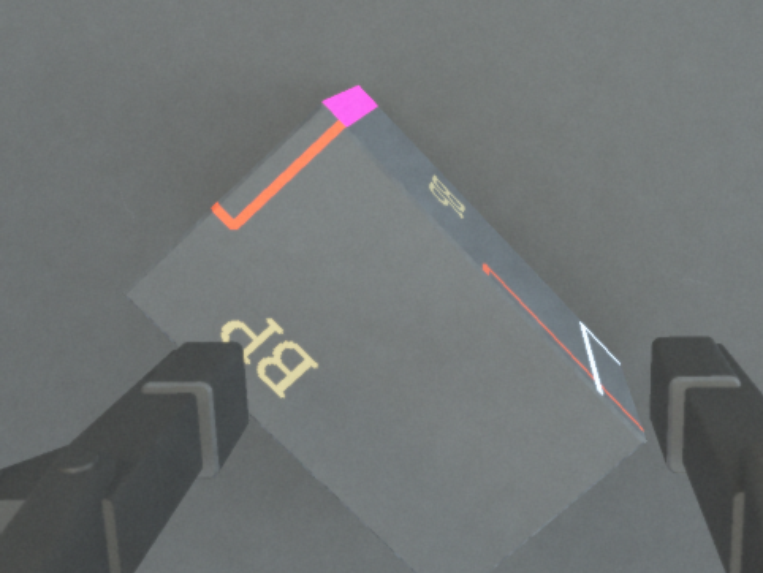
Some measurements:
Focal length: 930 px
* **Vertical end effector aim correction toward the spot at (499, 540) (wrist cam):** down
* **offset from gripper axis to the box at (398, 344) (cm):** left 1; up 0
